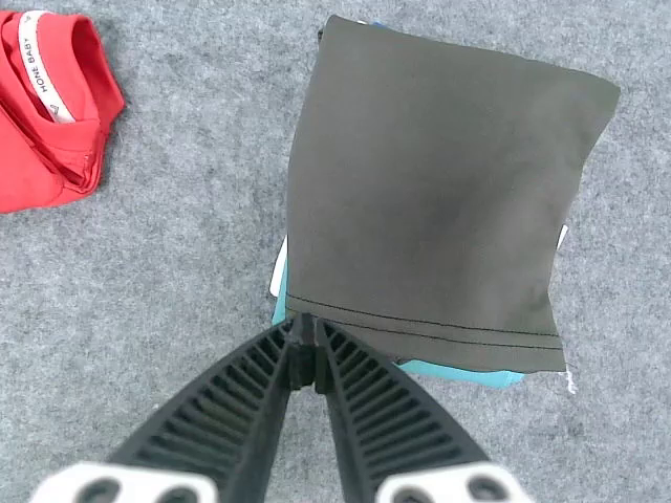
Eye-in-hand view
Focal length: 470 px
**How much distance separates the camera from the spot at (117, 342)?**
about 27.0 centimeters

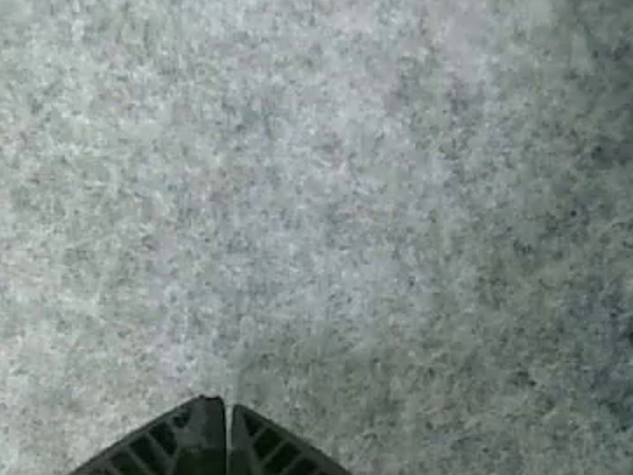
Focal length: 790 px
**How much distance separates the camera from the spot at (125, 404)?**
about 13.4 centimeters

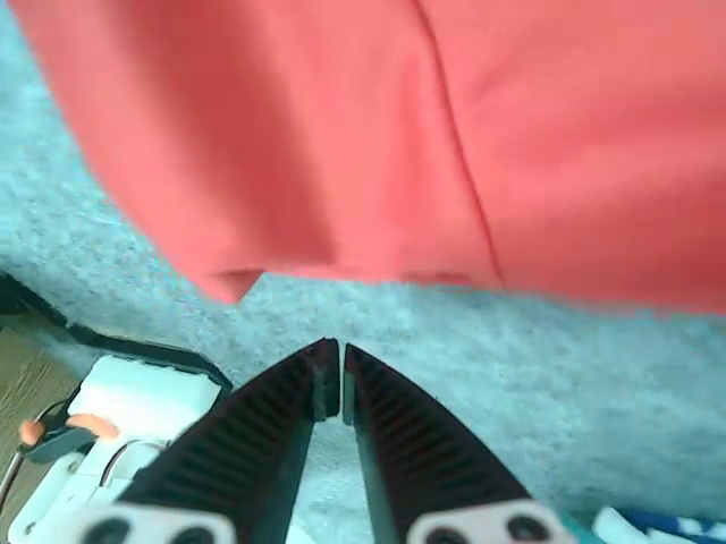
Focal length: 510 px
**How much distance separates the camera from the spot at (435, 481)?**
about 8.6 centimeters

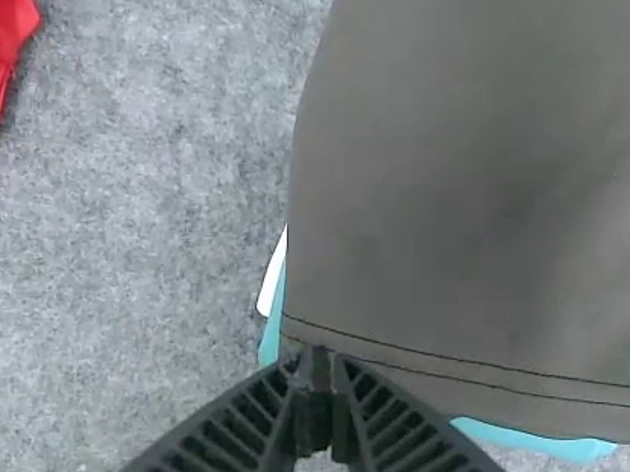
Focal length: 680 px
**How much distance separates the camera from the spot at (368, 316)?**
about 23.5 centimeters

